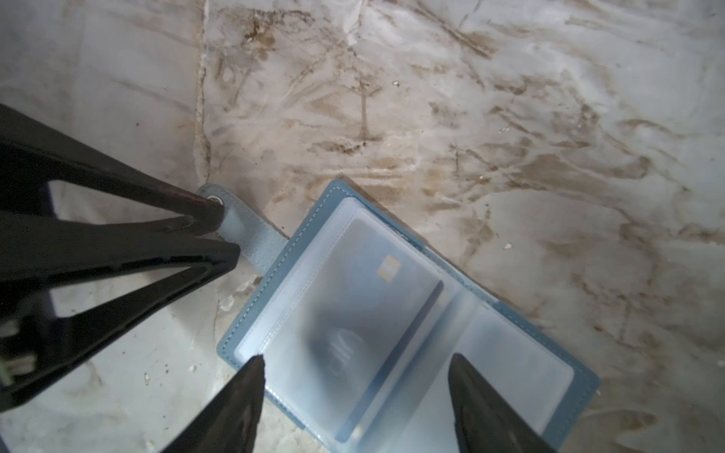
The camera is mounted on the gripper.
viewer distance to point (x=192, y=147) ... 15 cm
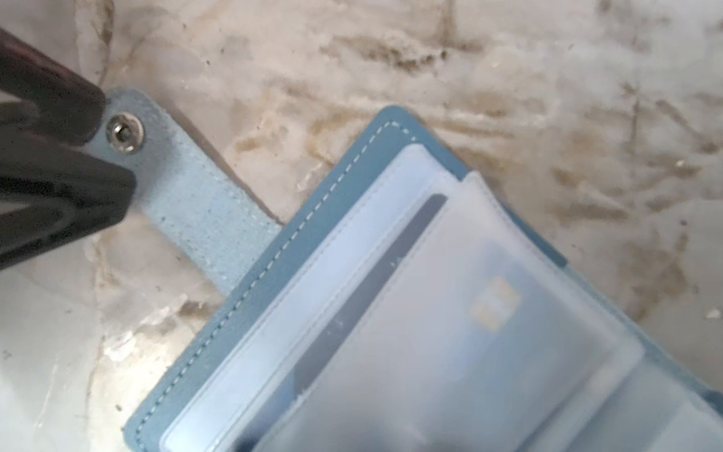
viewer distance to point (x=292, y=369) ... 10 cm
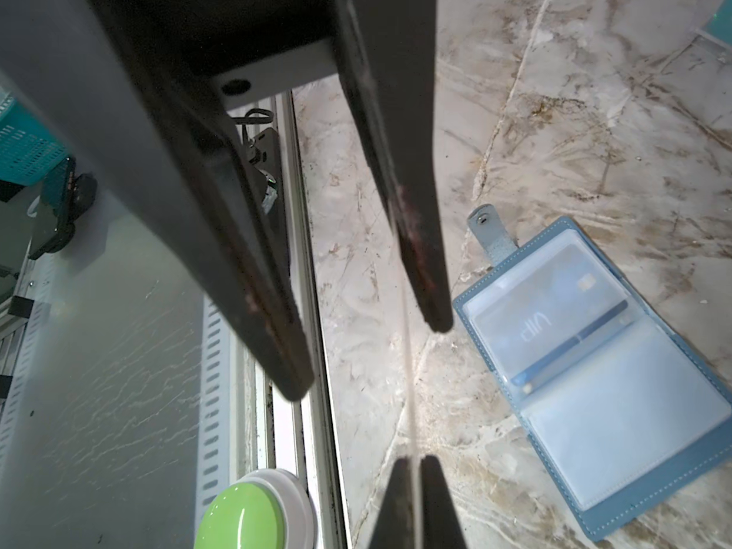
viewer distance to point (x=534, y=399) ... 24 cm
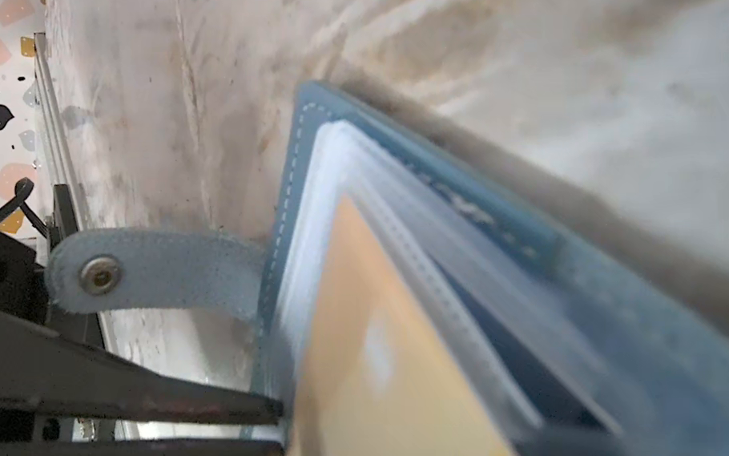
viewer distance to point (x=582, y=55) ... 7 cm
